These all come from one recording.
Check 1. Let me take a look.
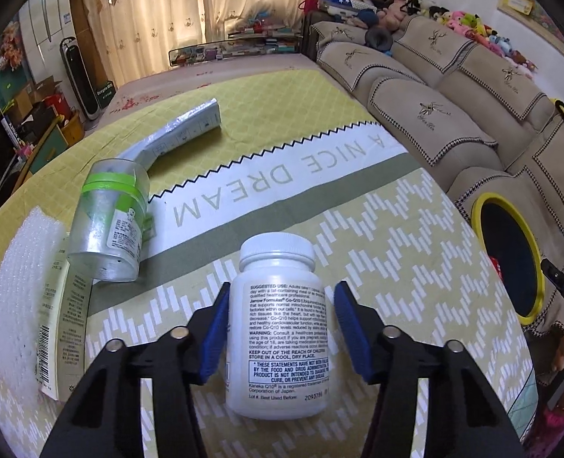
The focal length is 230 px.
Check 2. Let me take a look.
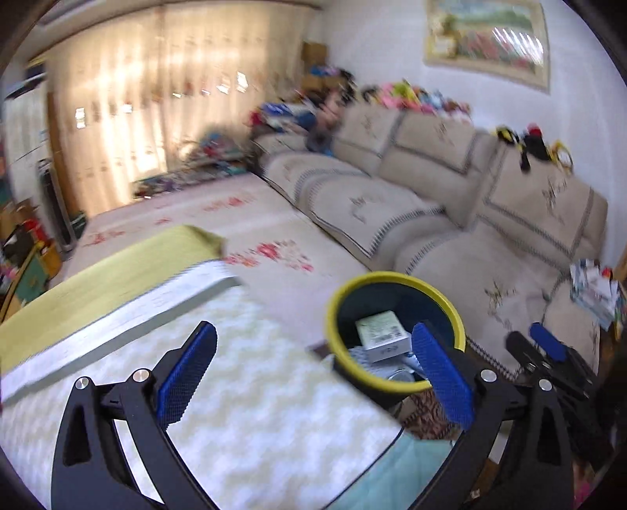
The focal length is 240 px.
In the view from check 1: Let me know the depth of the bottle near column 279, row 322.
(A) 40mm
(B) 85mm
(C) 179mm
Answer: (B) 85mm
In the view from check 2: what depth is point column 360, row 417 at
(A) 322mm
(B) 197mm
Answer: (B) 197mm
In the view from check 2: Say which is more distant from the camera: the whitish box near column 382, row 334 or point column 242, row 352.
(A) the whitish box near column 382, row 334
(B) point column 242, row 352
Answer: (A) the whitish box near column 382, row 334
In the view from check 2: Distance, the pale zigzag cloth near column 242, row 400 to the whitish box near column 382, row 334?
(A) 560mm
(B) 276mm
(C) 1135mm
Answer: (B) 276mm
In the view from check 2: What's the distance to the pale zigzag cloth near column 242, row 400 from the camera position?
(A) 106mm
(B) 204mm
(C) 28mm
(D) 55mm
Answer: (B) 204mm
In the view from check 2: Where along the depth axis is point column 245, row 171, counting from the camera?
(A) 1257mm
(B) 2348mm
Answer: (B) 2348mm
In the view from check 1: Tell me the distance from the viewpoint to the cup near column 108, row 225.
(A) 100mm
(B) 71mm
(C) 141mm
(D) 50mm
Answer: (A) 100mm
